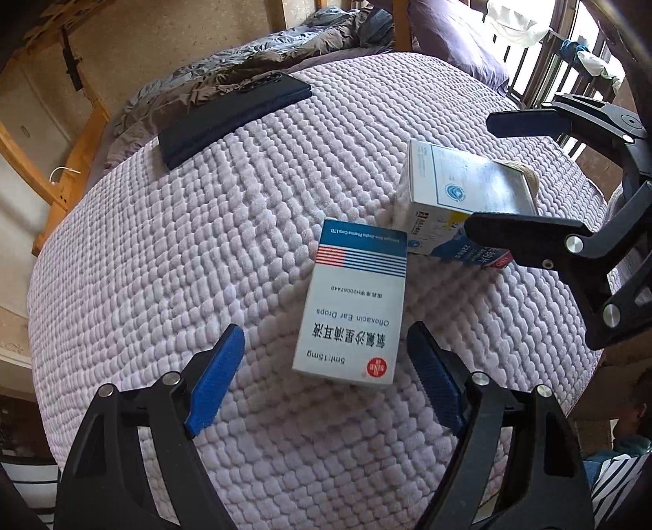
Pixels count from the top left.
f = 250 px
Camera-to-larger white-and-blue box range? Tell me briefly. -> Somewhere near 10.1cm.
How much farther than the surface at [126, 376] is the surface at [386, 72] from the camera? Tell me briefly. -> It's 11.9cm deeper.
